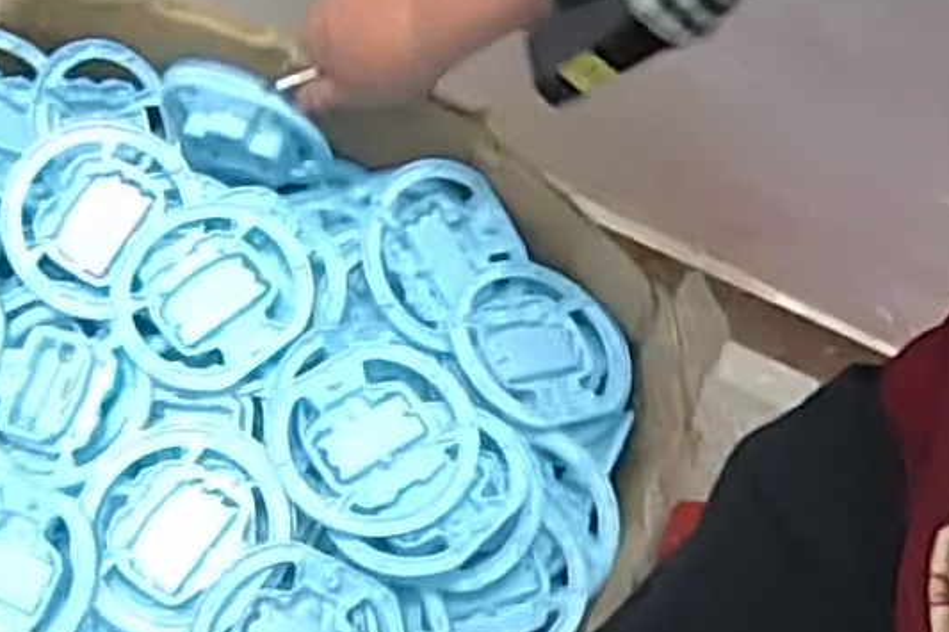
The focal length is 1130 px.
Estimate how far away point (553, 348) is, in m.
0.611
